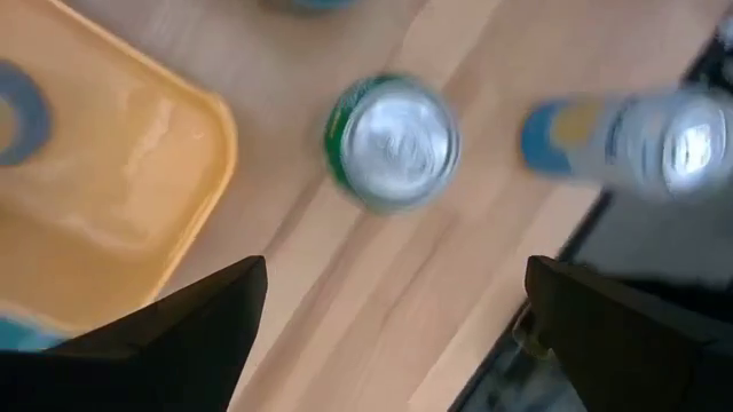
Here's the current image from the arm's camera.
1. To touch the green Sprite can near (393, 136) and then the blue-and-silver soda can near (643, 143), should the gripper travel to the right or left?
right
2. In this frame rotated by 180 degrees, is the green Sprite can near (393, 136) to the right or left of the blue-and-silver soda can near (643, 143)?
right
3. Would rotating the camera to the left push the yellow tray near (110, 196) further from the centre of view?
no
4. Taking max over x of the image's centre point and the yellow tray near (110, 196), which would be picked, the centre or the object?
the centre
